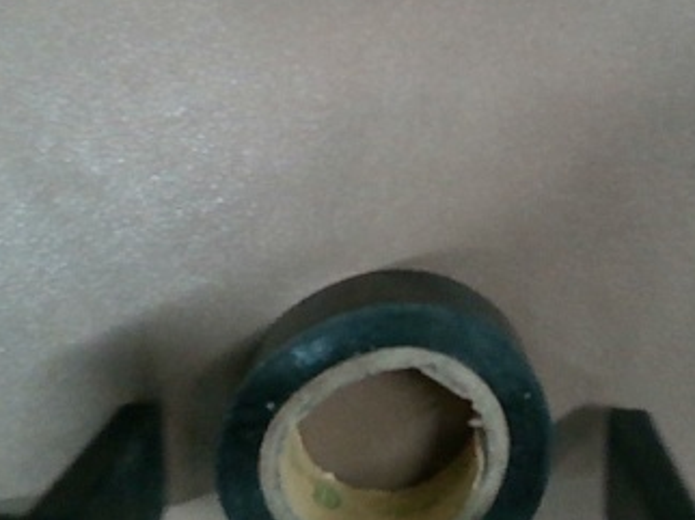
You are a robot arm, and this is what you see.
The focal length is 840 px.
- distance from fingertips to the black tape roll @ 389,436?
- The black tape roll @ 389,436 sits 2.0 centimeters from the gripper's fingertips.
